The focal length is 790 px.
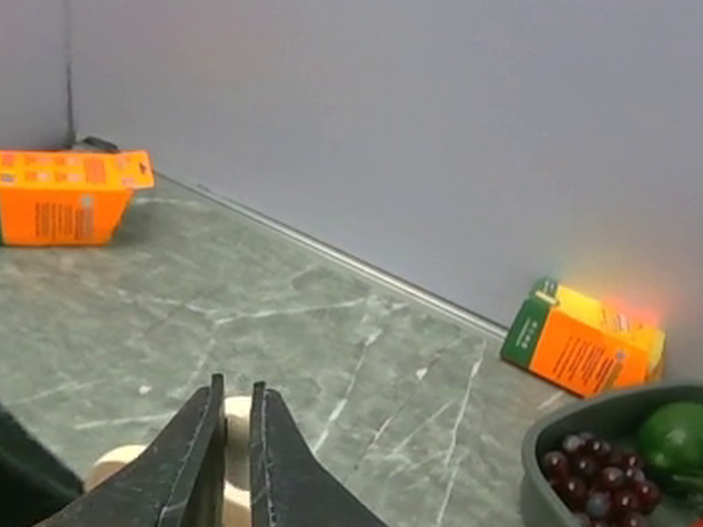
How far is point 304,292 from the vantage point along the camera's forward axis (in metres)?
0.79

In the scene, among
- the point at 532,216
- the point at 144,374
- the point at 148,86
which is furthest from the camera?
the point at 148,86

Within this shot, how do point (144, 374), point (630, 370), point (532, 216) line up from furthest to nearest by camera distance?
point (532, 216) → point (630, 370) → point (144, 374)

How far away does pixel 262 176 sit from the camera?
2.916ft

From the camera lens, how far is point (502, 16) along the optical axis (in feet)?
2.30

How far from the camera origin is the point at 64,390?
615 millimetres

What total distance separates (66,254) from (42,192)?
6.9 cm

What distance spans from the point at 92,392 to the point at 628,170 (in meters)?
0.49

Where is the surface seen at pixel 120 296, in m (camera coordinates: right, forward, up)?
(-0.219, 0.727, -0.031)

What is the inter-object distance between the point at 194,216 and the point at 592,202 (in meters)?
0.41

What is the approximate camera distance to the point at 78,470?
1.821 ft

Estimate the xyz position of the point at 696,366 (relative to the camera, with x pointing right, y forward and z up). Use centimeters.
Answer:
(32.3, 77.2, -9.8)

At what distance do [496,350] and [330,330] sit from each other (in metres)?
0.17

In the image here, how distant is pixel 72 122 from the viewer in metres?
0.98

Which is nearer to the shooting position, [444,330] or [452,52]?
[452,52]

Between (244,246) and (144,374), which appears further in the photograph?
(244,246)

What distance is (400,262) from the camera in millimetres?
861

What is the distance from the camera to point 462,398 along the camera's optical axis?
71.5 cm

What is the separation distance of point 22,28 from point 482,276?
0.56 metres

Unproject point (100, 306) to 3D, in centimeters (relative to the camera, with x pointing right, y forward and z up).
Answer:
(-23.3, 71.0, -4.0)

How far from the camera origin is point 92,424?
0.59 metres

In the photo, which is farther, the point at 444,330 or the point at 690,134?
the point at 444,330

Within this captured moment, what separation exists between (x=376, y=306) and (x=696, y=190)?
0.991 feet
